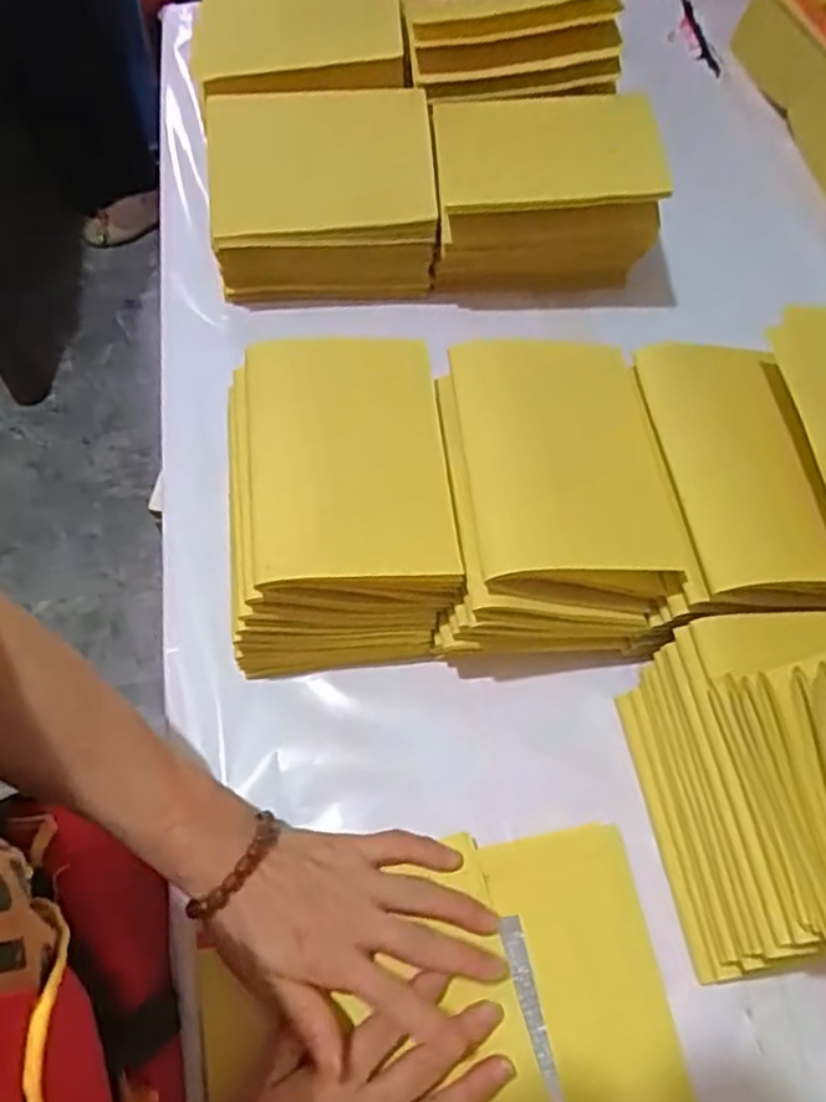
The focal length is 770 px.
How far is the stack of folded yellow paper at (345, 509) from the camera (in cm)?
47.1
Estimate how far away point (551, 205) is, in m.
0.56
